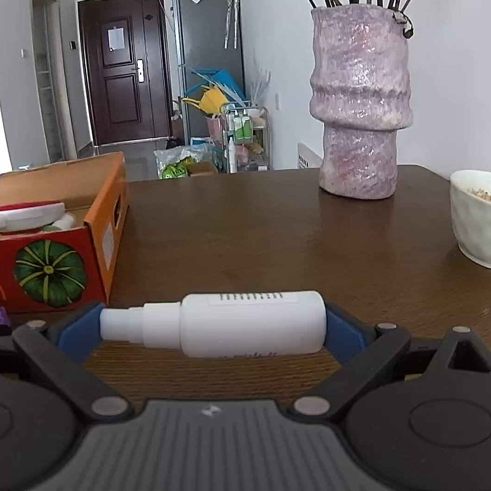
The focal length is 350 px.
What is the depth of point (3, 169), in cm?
247.7
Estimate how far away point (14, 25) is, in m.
2.31
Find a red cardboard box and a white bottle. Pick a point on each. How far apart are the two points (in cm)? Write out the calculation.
Red cardboard box: at (58, 270), depth ≈ 23.0 cm
White bottle: at (225, 325), depth ≈ 12.2 cm
Offset across the image ≈ 11.6 cm
Depth offset = 23.0 − 12.2 = 10.8 cm
Distance = √(offset across the image² + depth offset²) = √(11.6² + 10.8²) = 15.8 cm
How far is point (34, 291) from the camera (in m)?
0.23
